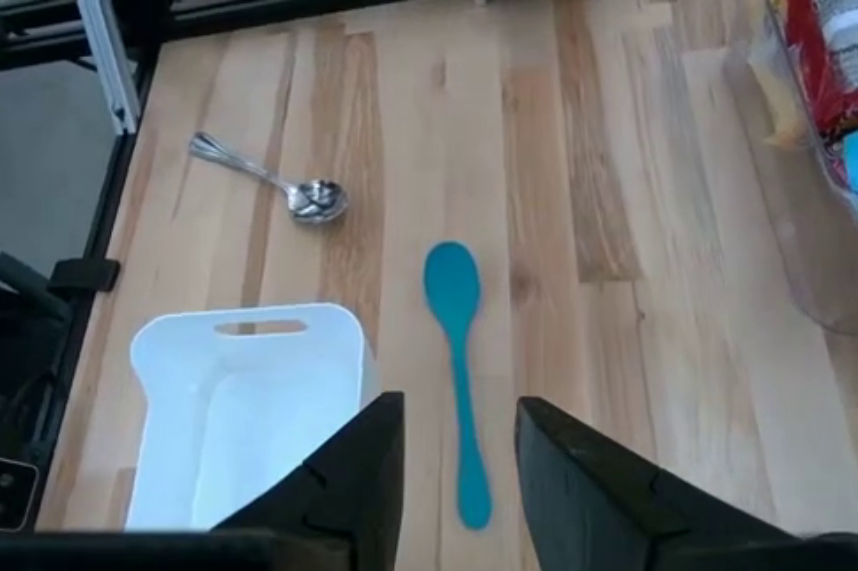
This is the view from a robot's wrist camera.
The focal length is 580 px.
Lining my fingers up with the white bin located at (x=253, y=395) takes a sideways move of 115 millimeters to the left.
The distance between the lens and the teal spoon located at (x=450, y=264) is 378 millimeters.
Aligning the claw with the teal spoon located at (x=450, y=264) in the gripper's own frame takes 16 millimeters to the right and 43 millimeters down.
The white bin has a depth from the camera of 384 millimeters.
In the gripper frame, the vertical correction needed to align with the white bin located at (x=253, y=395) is 127 millimeters down.
